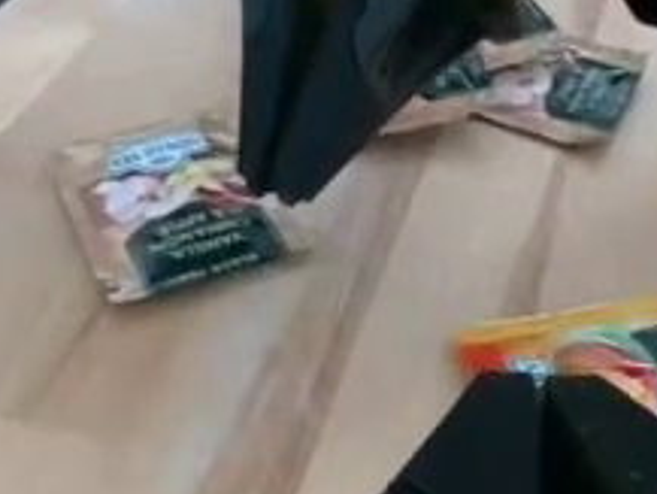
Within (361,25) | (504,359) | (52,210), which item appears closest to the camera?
(361,25)

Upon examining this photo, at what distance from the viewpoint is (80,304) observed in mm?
286

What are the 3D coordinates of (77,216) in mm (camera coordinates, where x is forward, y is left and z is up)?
(310, 75, 9)

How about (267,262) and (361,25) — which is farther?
(267,262)

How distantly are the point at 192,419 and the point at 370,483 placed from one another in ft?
0.162

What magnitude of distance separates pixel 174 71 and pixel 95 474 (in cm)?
17.2

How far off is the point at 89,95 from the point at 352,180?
4.01 inches

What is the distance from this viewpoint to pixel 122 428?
257mm

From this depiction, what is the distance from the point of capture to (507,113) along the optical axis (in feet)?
1.161

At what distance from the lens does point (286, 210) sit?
31.5cm

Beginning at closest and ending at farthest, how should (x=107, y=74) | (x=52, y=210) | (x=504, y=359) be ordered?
1. (x=504, y=359)
2. (x=52, y=210)
3. (x=107, y=74)

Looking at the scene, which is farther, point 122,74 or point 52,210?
point 122,74

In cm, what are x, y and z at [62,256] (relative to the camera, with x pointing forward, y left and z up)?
(30.0, 7.7, -0.2)

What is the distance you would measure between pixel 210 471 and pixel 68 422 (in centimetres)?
4.0

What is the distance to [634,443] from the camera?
0.267ft

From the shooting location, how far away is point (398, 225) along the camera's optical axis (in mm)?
313

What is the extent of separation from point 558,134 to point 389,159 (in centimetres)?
6.3

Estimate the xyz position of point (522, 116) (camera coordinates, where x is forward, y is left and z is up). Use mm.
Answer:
(353, -71, 48)

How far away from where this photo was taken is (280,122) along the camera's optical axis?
222mm

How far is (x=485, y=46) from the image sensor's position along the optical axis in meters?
0.377

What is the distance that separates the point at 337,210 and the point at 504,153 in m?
0.067

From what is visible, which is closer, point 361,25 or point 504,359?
point 361,25

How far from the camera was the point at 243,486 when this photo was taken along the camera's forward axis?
9.62 inches
